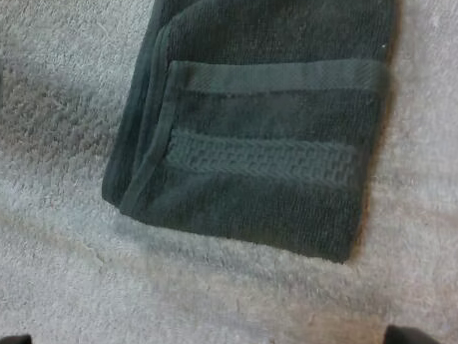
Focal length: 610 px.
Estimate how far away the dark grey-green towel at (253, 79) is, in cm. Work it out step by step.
True span ~ 12.8 cm
Edge pixels: (138, 57), (384, 105)
Apparent span = sqrt((384 - 138)**2 + (105 - 57)**2) = 251 px
Distance from the camera = focal length * true span / apparent span = 610 * 12.8 / 251 = 31.1 cm
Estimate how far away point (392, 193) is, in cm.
29.6
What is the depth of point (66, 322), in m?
0.337
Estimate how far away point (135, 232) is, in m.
0.328
